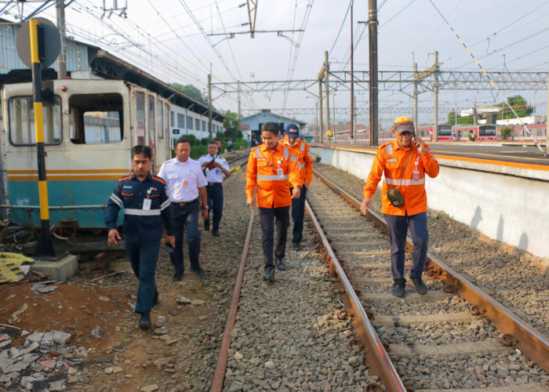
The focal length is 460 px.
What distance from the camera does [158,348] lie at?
176 inches

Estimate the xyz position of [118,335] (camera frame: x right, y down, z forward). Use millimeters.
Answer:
(-1584, 1425, 4672)

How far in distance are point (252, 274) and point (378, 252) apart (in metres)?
2.08

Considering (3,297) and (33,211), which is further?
(33,211)

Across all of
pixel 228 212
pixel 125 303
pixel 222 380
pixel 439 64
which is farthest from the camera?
pixel 439 64

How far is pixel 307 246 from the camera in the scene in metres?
7.68

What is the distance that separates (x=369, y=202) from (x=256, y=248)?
298cm

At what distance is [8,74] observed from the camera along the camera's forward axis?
2028 centimetres

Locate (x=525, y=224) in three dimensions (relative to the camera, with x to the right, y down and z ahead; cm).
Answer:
(351, 40, 641)

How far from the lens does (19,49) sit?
596 centimetres

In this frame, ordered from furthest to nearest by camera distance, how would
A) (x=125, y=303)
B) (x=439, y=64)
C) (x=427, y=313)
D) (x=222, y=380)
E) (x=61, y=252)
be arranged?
(x=439, y=64) → (x=61, y=252) → (x=125, y=303) → (x=427, y=313) → (x=222, y=380)

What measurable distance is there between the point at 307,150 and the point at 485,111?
5772 centimetres

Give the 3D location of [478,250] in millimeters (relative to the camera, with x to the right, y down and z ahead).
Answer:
(3086, 826, 6961)

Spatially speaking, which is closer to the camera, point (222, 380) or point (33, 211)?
point (222, 380)

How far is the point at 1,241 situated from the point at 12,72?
53.9 ft

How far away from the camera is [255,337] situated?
438 cm

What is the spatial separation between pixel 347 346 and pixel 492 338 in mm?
1295

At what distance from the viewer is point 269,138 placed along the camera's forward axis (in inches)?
228

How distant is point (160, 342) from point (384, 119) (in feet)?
258

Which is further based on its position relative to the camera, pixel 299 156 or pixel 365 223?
pixel 365 223

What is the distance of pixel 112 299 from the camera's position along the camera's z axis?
5.49 metres

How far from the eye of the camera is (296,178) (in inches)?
237

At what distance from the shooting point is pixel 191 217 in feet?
20.7
